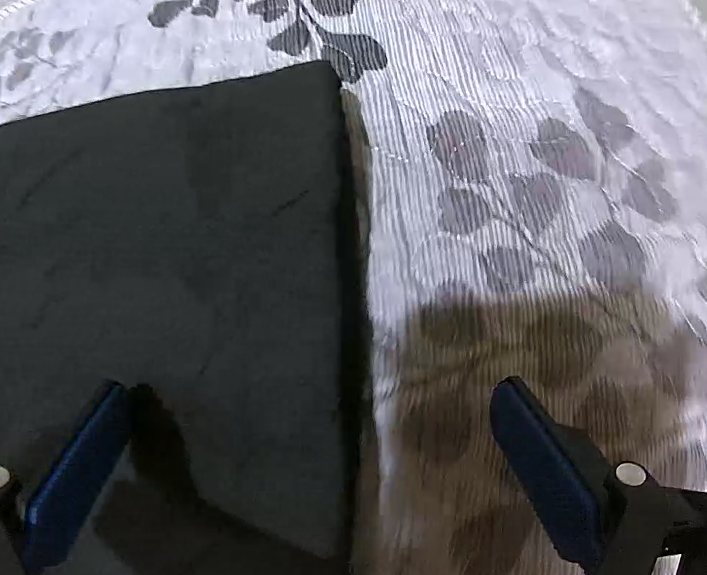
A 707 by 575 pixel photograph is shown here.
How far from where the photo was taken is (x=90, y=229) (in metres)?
0.128

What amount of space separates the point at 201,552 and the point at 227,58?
0.177 m

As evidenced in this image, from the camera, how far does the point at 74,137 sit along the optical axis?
0.462ft

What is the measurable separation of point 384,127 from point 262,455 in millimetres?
107

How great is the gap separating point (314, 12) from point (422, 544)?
19.6cm

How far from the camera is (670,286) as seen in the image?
11.5 centimetres

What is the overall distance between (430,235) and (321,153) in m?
0.040

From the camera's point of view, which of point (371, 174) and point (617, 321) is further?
point (371, 174)

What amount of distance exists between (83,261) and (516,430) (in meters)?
0.135

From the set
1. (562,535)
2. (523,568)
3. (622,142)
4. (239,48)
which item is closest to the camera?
(562,535)

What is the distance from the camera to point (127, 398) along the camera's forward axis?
0.106 metres

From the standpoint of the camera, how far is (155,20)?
174 millimetres

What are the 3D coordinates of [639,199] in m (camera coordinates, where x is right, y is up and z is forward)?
(0.095, 0.026, 0.123)

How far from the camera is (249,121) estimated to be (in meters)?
0.127

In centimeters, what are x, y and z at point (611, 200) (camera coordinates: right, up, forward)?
(8.3, 2.6, 12.4)

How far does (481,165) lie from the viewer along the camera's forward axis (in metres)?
0.133

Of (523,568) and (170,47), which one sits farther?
(170,47)

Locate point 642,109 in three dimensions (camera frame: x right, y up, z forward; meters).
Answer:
(0.108, 0.061, 0.129)

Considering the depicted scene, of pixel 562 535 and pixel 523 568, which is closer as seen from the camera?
pixel 562 535

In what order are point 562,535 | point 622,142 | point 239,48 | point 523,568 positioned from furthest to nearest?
point 239,48 > point 622,142 > point 523,568 > point 562,535

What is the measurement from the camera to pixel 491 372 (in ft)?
0.390

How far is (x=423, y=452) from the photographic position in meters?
0.117
